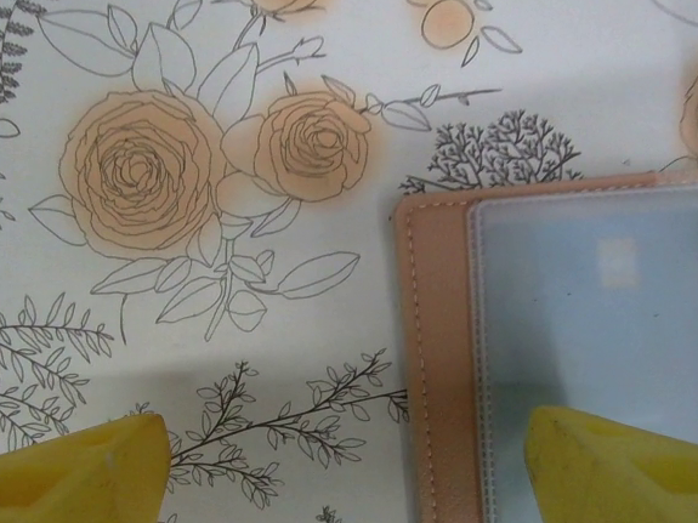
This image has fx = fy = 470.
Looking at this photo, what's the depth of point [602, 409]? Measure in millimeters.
104 millimeters
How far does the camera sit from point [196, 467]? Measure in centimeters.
11.2 centimeters
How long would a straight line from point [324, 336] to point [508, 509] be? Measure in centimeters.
5.9 centimeters
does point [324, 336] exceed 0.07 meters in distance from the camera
yes
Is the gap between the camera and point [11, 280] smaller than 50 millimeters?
no
